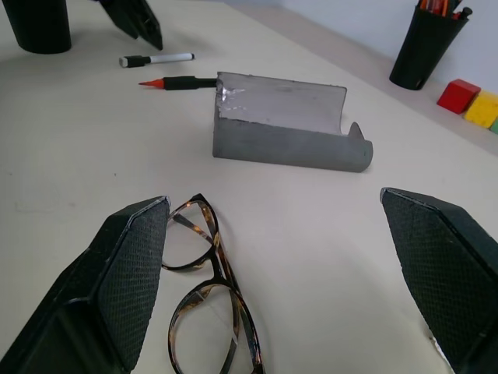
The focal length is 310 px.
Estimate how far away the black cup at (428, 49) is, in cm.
47.9
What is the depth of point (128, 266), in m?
0.07
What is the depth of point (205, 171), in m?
0.28
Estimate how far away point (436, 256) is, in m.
0.07
